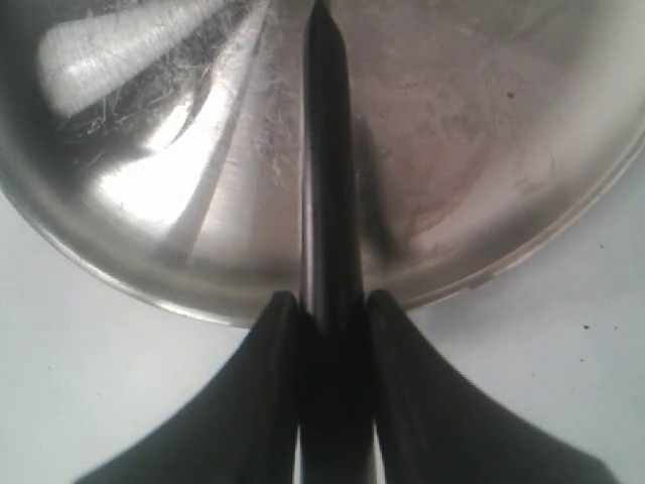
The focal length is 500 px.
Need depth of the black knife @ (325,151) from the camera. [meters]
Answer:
The camera sees the black knife @ (325,151) at a depth of 0.119 meters.
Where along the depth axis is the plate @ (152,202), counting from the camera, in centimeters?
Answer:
Along the camera's viewing axis, the plate @ (152,202) is 18.0 centimeters out.
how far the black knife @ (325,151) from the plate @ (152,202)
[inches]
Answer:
The segment joining the black knife @ (325,151) and the plate @ (152,202) has a length of 3.4 inches.
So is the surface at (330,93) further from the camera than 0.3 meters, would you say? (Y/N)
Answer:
N
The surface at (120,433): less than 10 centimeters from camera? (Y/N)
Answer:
N
